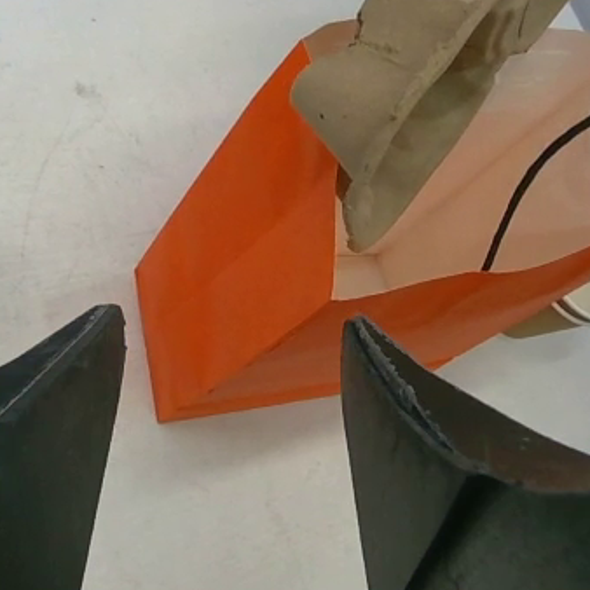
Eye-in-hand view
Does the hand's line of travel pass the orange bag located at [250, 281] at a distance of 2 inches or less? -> No
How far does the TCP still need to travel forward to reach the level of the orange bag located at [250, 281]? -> 10 centimeters
